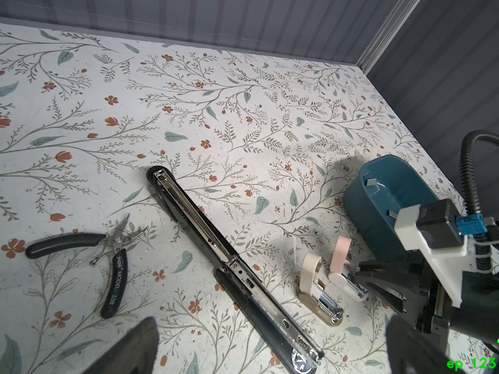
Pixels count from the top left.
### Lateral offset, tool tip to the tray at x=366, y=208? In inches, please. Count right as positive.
6

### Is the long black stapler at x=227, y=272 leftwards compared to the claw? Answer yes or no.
yes

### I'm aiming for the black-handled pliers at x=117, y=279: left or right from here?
left

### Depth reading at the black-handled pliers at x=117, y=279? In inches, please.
9

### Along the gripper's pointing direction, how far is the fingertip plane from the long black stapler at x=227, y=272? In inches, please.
5

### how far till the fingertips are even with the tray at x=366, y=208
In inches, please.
10

